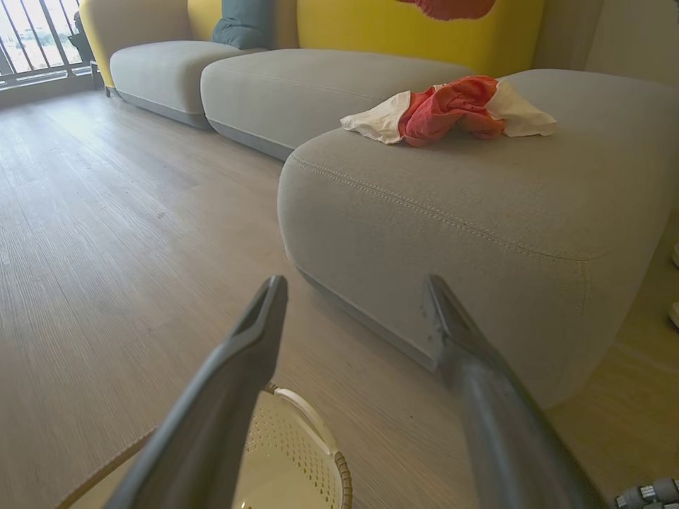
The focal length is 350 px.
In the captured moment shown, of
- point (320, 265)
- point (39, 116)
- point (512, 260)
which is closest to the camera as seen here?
point (512, 260)

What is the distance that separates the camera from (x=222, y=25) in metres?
1.86

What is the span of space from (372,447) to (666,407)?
20.33 inches

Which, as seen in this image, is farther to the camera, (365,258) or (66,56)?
(66,56)

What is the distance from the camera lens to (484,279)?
39.1 centimetres

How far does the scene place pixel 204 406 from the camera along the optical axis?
0.06 m

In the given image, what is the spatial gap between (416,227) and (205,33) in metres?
2.45

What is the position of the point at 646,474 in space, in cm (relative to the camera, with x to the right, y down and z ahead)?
(45.6, 33.0, 47.1)

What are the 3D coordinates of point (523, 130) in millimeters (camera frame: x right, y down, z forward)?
(286, -194, 514)

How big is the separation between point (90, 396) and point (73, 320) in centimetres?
23.3

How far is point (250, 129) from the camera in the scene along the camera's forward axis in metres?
1.39

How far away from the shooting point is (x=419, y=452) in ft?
1.72

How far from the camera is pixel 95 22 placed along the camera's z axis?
83.25 inches

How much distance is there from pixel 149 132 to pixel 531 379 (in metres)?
2.02

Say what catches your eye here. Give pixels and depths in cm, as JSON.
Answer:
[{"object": "yellow backrest", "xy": [409, 27], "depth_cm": 125.1}, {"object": "seat", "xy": [478, 212], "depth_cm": 40.4}]

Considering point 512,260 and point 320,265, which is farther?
point 320,265

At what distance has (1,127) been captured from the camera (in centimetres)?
209.0

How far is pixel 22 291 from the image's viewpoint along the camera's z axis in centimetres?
88.0
